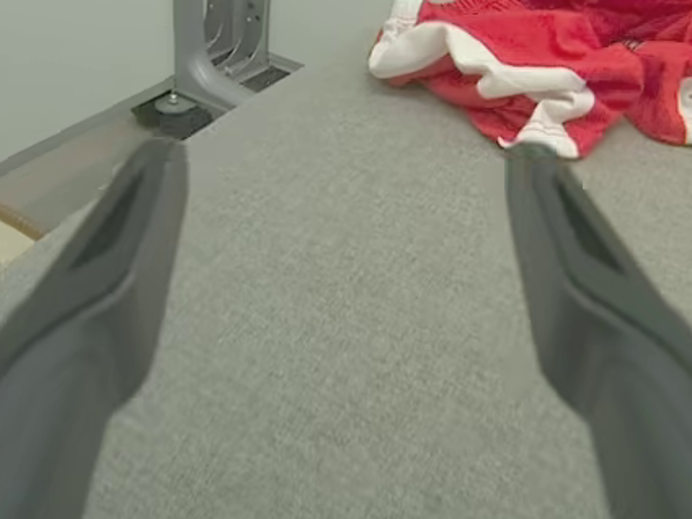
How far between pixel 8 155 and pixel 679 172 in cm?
59.4

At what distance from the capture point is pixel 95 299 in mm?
83

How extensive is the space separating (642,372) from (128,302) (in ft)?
0.171

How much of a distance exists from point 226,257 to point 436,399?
95 mm

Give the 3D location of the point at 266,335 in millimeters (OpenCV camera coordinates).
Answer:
(-26, 25, 275)

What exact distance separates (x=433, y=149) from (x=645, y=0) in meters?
0.164

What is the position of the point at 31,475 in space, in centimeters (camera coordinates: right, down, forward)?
(-2.7, 1.8, 7.1)

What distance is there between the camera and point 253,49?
0.980 metres

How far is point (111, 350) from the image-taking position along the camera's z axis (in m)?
0.084

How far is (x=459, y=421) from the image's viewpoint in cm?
25.8

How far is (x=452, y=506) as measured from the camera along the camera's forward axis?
23.8 centimetres

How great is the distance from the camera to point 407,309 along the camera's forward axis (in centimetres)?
28.8

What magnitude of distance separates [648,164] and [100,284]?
333 mm

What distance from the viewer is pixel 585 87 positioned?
368mm

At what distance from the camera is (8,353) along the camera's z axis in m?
0.077

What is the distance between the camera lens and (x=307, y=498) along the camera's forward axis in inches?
9.37

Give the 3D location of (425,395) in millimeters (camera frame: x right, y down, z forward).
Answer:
(25, 42, 263)
